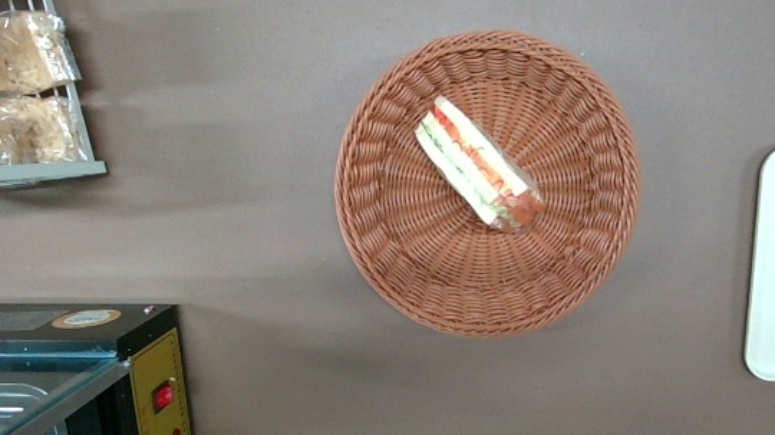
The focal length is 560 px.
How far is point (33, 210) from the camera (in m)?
0.604
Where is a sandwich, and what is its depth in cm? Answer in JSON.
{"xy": [478, 165], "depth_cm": 48.6}
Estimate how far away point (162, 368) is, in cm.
58.5
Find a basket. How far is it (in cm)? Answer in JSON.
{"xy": [392, 254], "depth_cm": 58.7}
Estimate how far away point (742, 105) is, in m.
0.568
